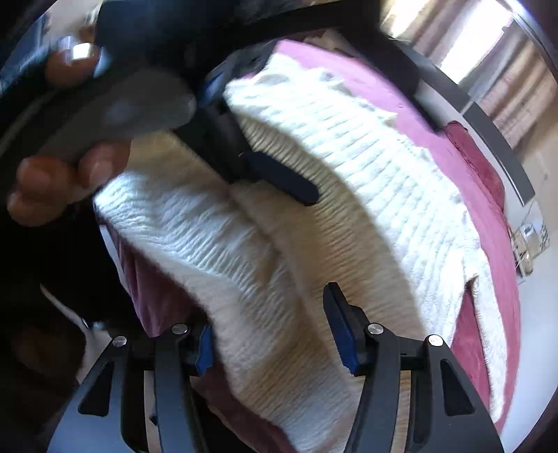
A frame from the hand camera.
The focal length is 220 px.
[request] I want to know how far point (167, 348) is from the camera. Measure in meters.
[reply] The estimated depth of point (167, 348) from the camera is 0.066 meters.
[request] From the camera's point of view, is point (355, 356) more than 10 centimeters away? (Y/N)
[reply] N.
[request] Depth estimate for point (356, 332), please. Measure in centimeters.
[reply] Point (356, 332) appears at a camera distance of 7.7 centimeters.
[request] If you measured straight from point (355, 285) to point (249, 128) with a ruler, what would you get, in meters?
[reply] The distance of point (355, 285) from point (249, 128) is about 0.145 meters.
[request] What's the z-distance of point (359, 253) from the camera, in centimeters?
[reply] Measured from the camera, point (359, 253) is 14.4 centimeters away.
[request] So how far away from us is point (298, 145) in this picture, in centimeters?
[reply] Point (298, 145) sits 16.1 centimeters from the camera.
